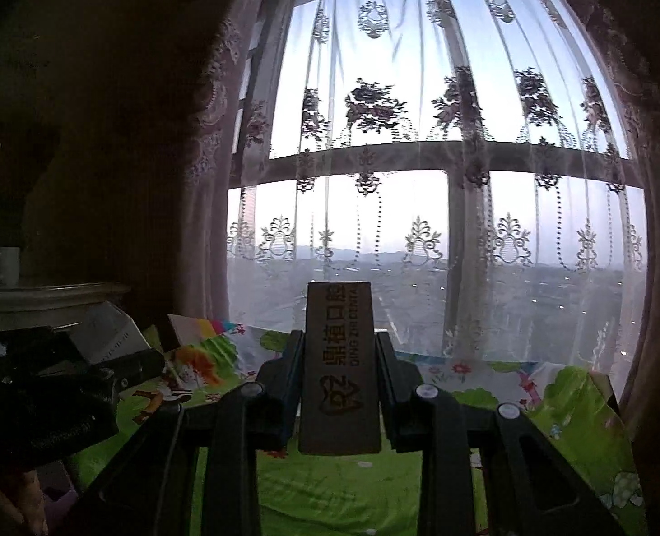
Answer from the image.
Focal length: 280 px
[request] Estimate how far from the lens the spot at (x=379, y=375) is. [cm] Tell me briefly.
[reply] The spot at (x=379, y=375) lies at roughly 9.7 cm from the camera.
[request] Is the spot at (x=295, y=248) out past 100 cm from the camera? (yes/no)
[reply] no
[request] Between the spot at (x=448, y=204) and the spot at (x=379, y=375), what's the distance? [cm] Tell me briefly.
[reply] distance from the spot at (x=448, y=204) to the spot at (x=379, y=375) is roughly 63.9 cm
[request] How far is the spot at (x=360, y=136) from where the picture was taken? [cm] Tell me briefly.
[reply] The camera is separated from the spot at (x=360, y=136) by 65.5 cm.
